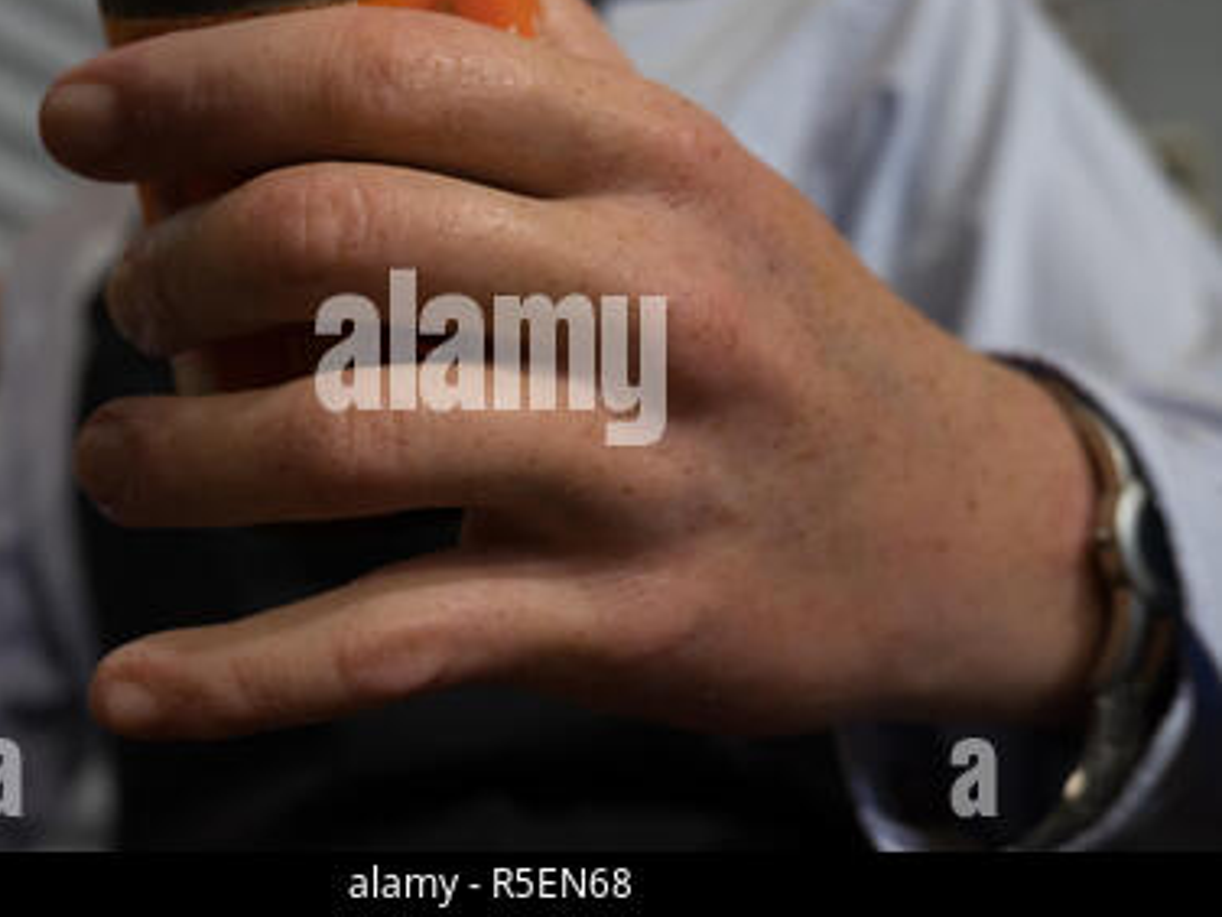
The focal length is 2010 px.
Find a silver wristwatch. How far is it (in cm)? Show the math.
Location: (1132, 619)
Endpoints: (1087, 827), (1100, 411)
Span in the image = sqrt((1100 - 1087)^2 + (827 - 411)^2) = 416 px
True span: about 7.0 cm
Depth = focal length * true span / span in the image = 2010 * 7.0 / 416 = 33.8 cm
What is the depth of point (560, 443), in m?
0.269
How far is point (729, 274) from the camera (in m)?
0.282
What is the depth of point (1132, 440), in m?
0.341
